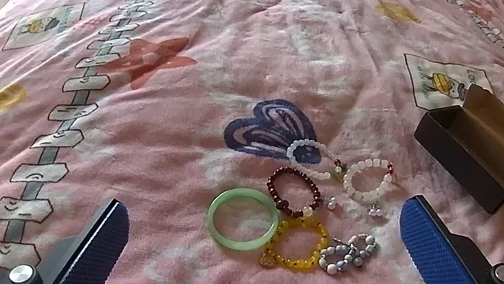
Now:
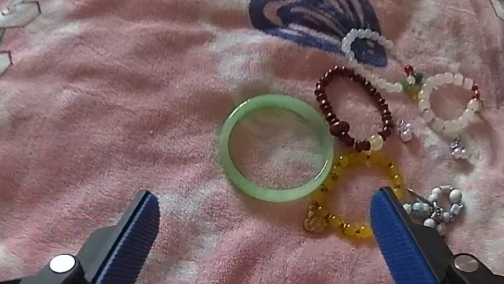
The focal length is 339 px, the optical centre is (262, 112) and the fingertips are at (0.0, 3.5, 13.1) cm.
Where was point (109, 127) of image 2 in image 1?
[139, 211]
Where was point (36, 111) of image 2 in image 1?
[90, 201]
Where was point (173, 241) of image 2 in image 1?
[180, 273]
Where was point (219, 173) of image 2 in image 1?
[208, 235]
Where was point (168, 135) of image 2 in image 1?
[176, 215]
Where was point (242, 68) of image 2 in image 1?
[220, 173]
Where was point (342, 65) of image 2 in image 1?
[286, 166]
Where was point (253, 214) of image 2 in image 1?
[228, 257]
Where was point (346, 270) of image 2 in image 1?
out of view
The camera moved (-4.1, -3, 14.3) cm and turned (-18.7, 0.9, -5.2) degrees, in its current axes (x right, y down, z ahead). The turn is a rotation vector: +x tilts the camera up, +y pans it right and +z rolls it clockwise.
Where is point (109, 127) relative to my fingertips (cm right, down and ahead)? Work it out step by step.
Match in image 1: (139, 211)
Lens distortion: too large to triangulate
Depth ~ 20.8 cm
Right of the camera ~ -10.1 cm
Down from the camera ~ 1.0 cm
Offset = (right, down, depth) - fingertips = (-10.1, 1.0, 20.8) - (0.0, 3.5, 13.1) = (-10.1, -2.5, 7.7) cm
Between the fingers? no
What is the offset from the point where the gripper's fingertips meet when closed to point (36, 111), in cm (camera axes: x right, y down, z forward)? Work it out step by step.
Match in image 1: (90, 201)
Lens distortion: too large to triangulate
Depth ~ 20.2 cm
Right of the camera ~ -16.1 cm
Down from the camera ~ 0.0 cm
Offset = (right, down, depth) - fingertips = (-16.1, 0.0, 20.2) - (0.0, 3.5, 13.1) = (-16.1, -3.5, 7.1) cm
Between the fingers? no
